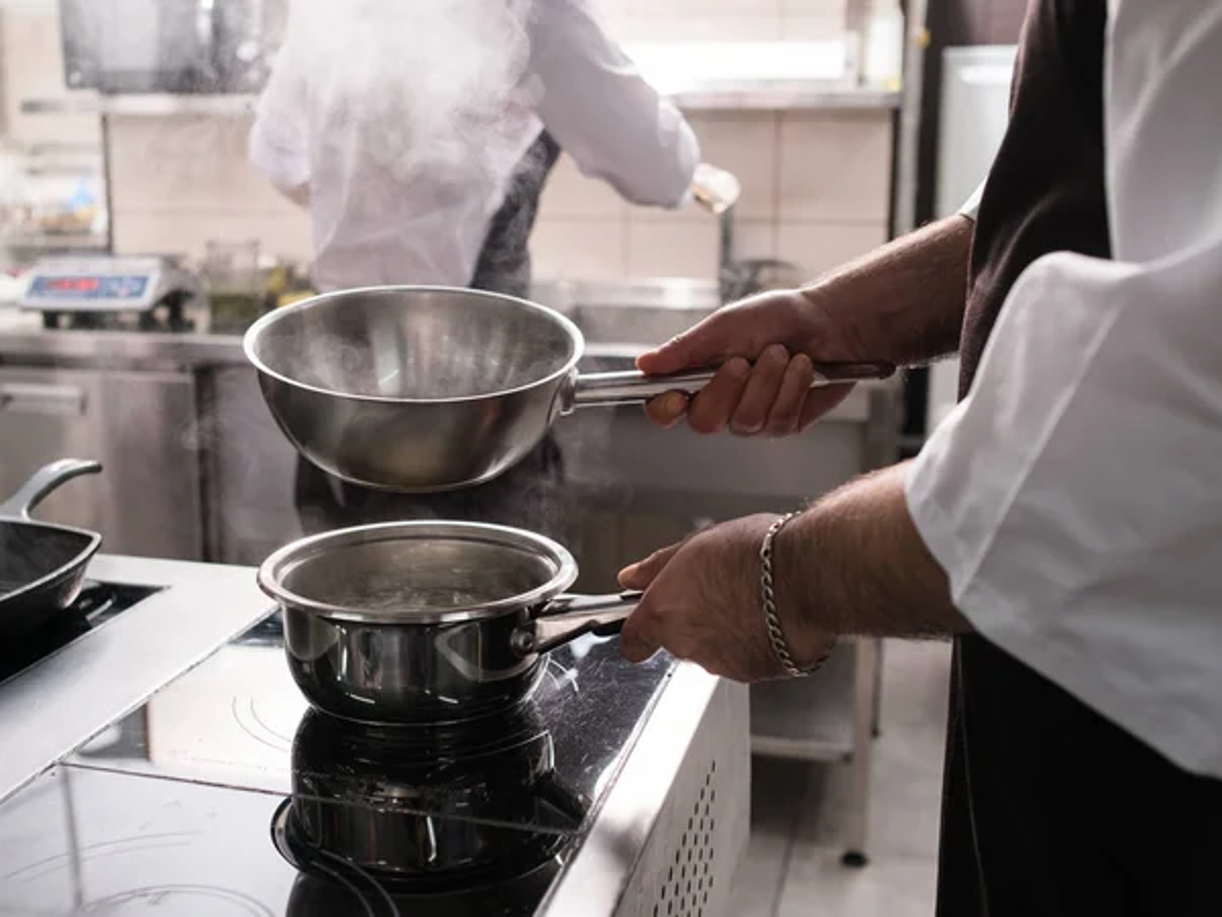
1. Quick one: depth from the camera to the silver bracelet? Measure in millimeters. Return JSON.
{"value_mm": 1011}
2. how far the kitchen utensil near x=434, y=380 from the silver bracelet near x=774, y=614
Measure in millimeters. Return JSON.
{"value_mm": 306}
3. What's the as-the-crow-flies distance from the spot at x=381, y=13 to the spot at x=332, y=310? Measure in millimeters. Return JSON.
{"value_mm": 564}
